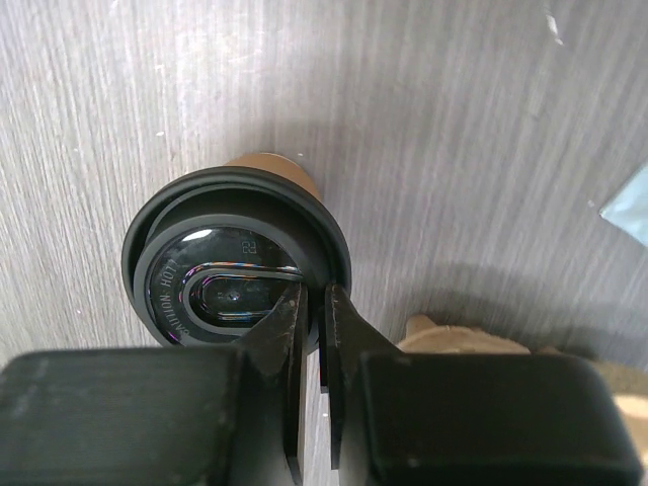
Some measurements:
Q: What depth would a depth sensor at the camera report for the surface at x=262, y=145? Answer in a sentence.
A: The camera is 8.9 inches from the surface at x=262, y=145.
Q: I'm trying to figure out if the surface at x=525, y=217 or the surface at x=377, y=23 is closer to the camera. Which? Answer in a sentence.
A: The surface at x=377, y=23 is closest.
Q: how far away is the surface at x=531, y=46 from the camera in this shot
Tell me briefly.
A: About 8.1 inches from the camera.
Q: Where along the depth axis is the surface at x=495, y=252, counting from the camera? Tell me briefly.
A: Somewhere near 10.4 inches.
Q: So how far away from us is the surface at x=16, y=294 in this picture? Tell me briefly.
A: 10.5 inches, roughly.
